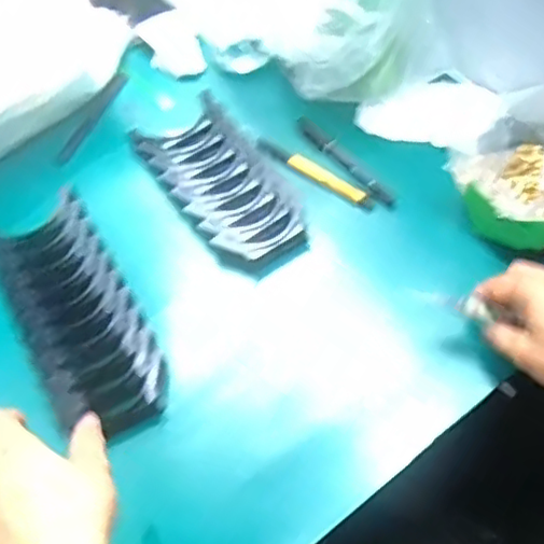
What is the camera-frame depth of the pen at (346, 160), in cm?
63.4
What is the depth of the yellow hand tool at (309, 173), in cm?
63.1
